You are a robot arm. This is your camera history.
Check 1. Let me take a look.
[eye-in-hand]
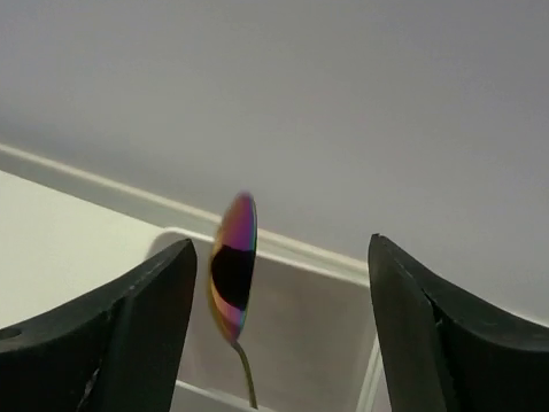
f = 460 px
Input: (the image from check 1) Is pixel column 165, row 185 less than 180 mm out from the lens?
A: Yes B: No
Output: B
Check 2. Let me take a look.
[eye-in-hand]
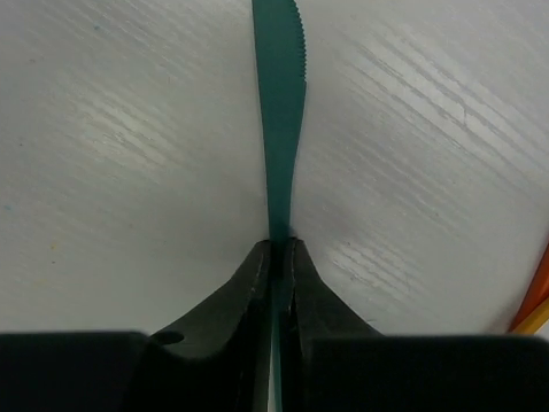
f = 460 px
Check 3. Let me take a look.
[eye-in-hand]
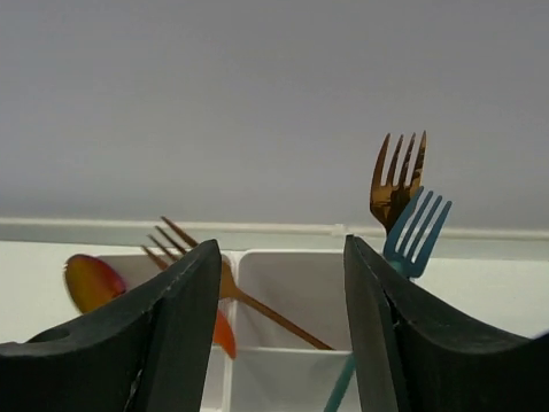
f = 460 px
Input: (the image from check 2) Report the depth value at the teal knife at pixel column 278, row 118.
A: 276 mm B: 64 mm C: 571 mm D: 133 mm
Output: D
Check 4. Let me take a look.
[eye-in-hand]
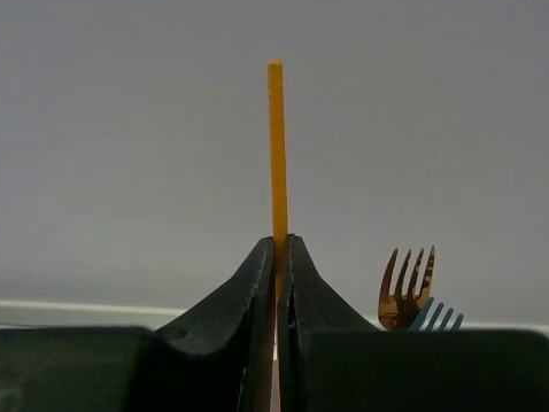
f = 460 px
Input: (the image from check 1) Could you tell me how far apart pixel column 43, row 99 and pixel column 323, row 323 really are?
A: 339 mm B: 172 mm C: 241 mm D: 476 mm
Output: A
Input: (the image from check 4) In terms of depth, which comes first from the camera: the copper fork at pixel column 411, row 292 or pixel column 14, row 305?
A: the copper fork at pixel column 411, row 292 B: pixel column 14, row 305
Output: A
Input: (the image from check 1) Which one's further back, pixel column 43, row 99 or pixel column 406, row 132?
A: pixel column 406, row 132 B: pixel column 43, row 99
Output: B
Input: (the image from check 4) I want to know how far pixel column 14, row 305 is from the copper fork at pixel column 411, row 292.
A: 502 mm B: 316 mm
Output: A
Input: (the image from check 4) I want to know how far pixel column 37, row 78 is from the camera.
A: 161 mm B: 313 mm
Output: B
